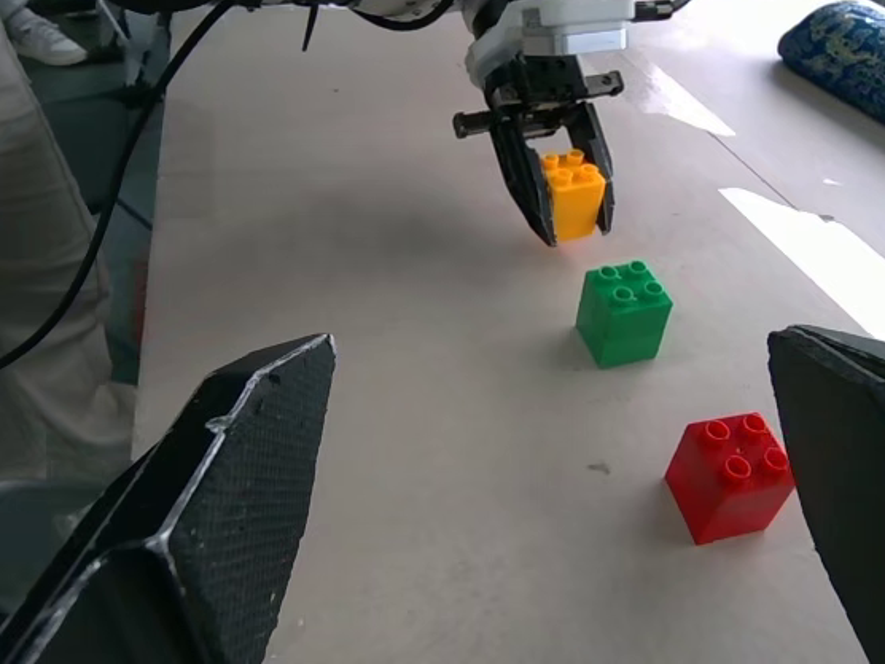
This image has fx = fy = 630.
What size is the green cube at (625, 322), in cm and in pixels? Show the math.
Physical size ≈ 4.6 cm
Endpoints: (614, 266), (634, 361)
Size in pixels = √((634 − 614)² + (361 − 266)²) = 97 px
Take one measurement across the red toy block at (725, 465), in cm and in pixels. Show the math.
Physical size ≈ 4.3 cm
Endpoints: (714, 419), (742, 534)
Size in pixels = √((742 − 714)² + (534 − 419)²) = 118 px
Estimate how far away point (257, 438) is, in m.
0.072
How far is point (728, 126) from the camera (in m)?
0.469
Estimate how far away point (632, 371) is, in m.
0.286
